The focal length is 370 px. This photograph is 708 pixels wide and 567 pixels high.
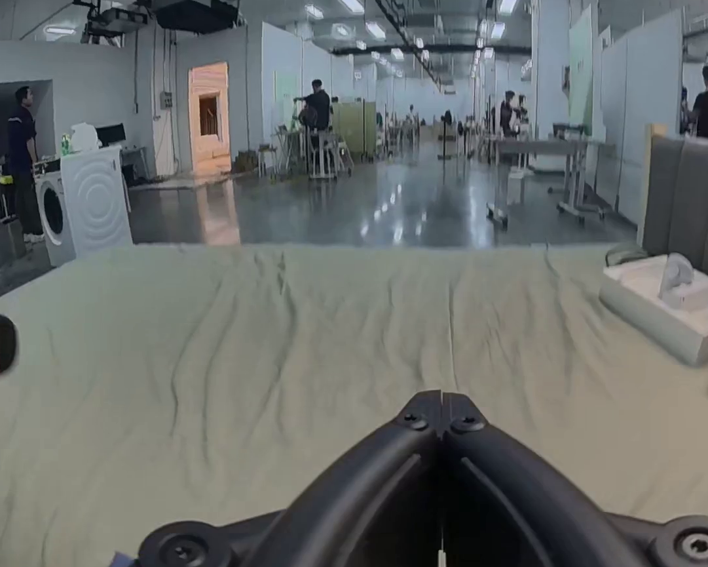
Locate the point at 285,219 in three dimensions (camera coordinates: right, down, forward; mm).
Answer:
(-695, -614, 3673)

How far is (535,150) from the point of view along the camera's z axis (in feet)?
9.09

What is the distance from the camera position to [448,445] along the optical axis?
0.08 m

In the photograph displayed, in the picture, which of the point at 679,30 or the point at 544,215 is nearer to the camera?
the point at 679,30

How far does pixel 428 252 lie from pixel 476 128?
5912 mm

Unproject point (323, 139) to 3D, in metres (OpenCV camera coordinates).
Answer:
(-0.563, -2.340, 5.902)

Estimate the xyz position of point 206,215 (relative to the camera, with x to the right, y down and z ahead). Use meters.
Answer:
(-1.716, -0.722, 4.097)

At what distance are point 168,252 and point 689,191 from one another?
5.048 feet

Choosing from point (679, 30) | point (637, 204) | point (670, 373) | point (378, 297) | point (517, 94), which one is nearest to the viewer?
point (670, 373)

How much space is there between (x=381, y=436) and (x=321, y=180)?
5622 millimetres

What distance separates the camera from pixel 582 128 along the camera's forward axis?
2.92 m

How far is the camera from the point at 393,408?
1.595 feet

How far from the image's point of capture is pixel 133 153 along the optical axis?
6553 mm

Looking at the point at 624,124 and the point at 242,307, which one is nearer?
the point at 242,307

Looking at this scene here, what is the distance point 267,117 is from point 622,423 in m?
7.49

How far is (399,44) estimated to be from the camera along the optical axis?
20.807ft

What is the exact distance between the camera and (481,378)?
0.52 meters

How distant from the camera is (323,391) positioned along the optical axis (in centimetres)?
53.1

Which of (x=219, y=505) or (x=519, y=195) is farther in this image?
(x=519, y=195)

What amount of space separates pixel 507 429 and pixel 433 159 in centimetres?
650.5

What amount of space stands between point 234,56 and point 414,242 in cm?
625.2

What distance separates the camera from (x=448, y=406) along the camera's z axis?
0.312 feet

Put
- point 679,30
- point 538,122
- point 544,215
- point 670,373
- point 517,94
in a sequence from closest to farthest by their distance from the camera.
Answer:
point 670,373 < point 679,30 < point 544,215 < point 538,122 < point 517,94
